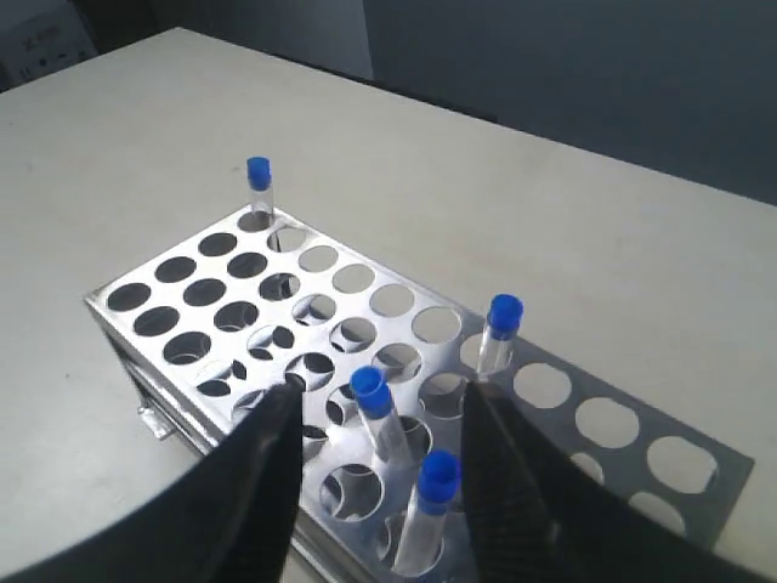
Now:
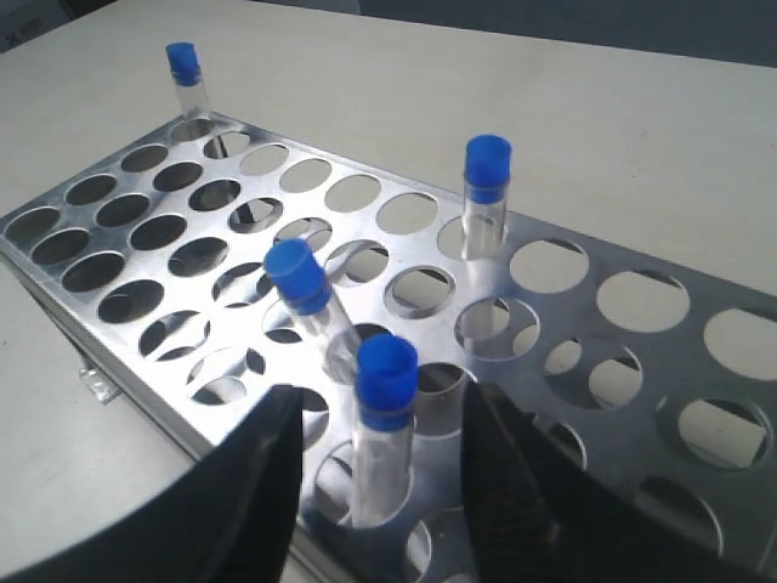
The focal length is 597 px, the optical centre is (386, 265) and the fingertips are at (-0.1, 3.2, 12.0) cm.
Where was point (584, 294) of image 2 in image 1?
[567, 412]
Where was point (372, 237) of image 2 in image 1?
[408, 342]
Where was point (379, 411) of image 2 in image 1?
[430, 502]
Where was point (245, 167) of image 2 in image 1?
[303, 263]
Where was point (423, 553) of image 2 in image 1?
out of view
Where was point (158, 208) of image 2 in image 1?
[233, 293]
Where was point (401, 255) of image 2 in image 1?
[431, 362]
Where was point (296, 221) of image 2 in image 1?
[348, 319]
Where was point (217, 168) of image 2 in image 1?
[280, 261]
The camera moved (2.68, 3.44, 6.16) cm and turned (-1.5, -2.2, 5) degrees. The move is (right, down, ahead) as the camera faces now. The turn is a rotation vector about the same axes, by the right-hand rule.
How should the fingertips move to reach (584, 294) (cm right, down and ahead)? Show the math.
Same point in image 1: (567, 412)
Lens distortion: small
Without the rotation = (567, 412) rotated by (1.5, 2.2, -5) degrees = (603, 380)
Parallax in y = 380 - 294 = 86 px
Pixels from centre = 380 - 265 = 115 px
Depth = (focal length * move down - pixels from centre * move ahead) / parallax = (597 * 3.44 - 115 * 6.16) / 86 = (2053.68 - 708.4) / 86 = 1345.28 / 86 = 15.6 cm
Right of the camera = (x - centre x) * depth / focal length = (584 - 386) * 15.6 / 597 = 5.2 cm
Down from the camera = (y - centre y) * depth / focal length = (294 - 265) * 15.6 / 597 = 0.8 cm
Offset = (right, down, depth) - fingertips = (5.2, 0.8, 15.6) - (-0.1, 3.2, 12.0) = (5.3, -2.4, 3.6) cm
Is that point where the fingertips would close? no
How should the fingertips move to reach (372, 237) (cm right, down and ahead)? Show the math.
Same point in image 1: (408, 342)
Lens distortion: small
Without the rotation = (408, 342) rotated by (1.5, 2.2, -5) degrees = (437, 323)
Parallax in y = 323 - 237 = 86 px
Pixels from centre = 323 - 265 = 58 px
Depth = (focal length * move down - pixels from centre * move ahead) / parallax = (597 * 3.44 - 58 * 6.16) / 86 = (2053.68 - 357.28) / 86 = 1696.4 / 86 = 19.7 cm
Right of the camera = (x - centre x) * depth / focal length = (372 - 386) * 19.7 / 597 = -0.5 cm
Down from the camera = (y - centre y) * depth / focal length = (237 - 265) * 19.7 / 597 = -0.9 cm
Offset = (right, down, depth) - fingertips = (-0.5, -0.9, 19.7) - (-0.1, 3.2, 12.0) = (-0.4, -4.1, 7.7) cm
Is that point where the fingertips would close? no
